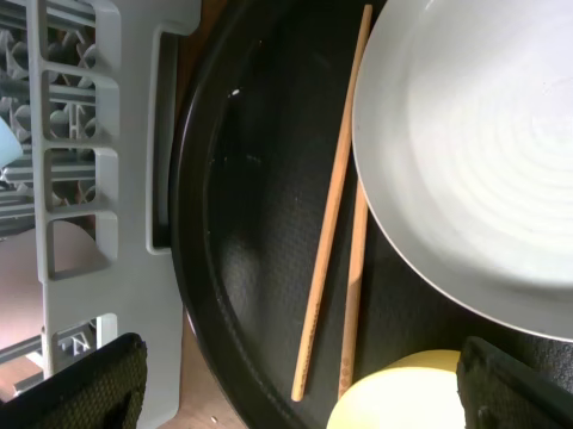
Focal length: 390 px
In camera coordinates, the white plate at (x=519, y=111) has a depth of 7 in.
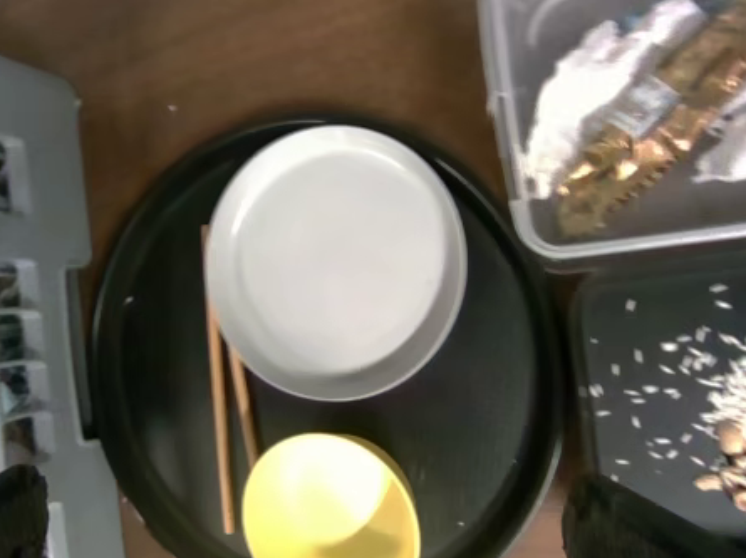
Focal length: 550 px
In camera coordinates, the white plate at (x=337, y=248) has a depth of 15 in.
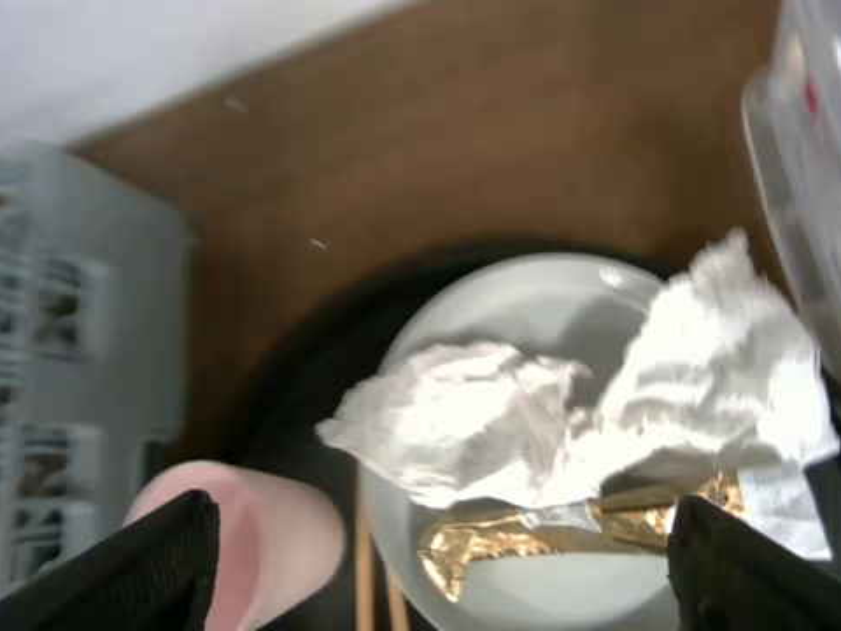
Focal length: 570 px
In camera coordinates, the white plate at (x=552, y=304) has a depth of 12 in.
